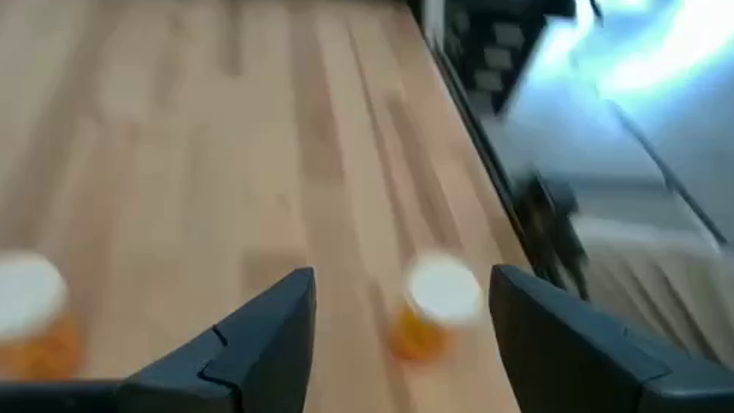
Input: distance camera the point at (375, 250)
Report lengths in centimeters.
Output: 37.5 cm.
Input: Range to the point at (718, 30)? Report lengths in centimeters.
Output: 348.7 cm.
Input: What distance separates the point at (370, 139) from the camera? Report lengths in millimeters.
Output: 468 mm.
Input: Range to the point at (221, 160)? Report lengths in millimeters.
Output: 406 mm.
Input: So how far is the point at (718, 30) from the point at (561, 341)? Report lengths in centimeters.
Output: 443.8 cm.
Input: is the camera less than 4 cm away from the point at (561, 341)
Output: Nope.
